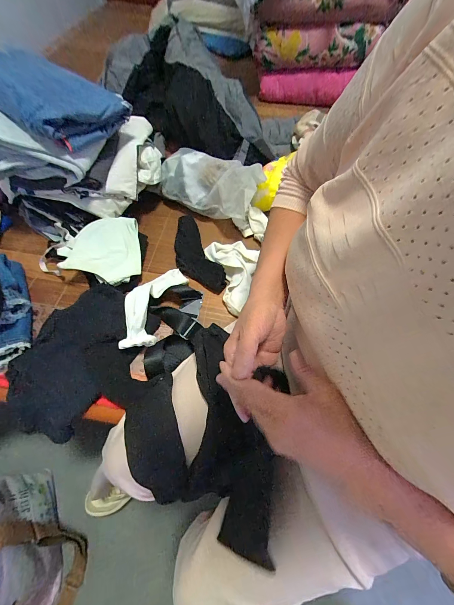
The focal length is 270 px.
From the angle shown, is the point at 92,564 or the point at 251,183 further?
the point at 92,564

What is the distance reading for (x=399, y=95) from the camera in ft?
0.611

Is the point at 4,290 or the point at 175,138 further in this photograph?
the point at 175,138

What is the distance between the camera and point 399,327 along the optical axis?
0.668 feet

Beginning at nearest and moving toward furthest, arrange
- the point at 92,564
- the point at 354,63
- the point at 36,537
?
1. the point at 36,537
2. the point at 92,564
3. the point at 354,63

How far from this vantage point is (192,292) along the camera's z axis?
582 mm

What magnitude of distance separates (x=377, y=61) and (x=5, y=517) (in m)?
0.922

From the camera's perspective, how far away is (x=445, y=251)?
0.571 feet

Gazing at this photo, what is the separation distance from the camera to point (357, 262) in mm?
224

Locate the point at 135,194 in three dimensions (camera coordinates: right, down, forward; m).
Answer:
(-0.213, -0.252, 0.621)

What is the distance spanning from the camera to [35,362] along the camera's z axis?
1.602 feet

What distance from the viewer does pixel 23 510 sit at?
2.051 ft

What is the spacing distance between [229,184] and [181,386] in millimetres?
454

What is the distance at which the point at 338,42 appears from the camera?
871mm

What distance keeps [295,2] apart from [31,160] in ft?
2.985

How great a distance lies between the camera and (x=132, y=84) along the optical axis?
0.868 m

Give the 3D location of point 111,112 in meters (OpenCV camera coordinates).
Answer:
(-0.229, -0.376, 0.528)

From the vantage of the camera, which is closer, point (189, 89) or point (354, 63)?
point (189, 89)

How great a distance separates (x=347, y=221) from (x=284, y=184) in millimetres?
169

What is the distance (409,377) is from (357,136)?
0.204 metres

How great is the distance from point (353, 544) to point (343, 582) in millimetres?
58

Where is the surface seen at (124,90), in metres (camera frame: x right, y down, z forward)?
(-0.344, -0.709, 0.892)

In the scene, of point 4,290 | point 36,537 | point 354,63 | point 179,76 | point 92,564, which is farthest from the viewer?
point 354,63
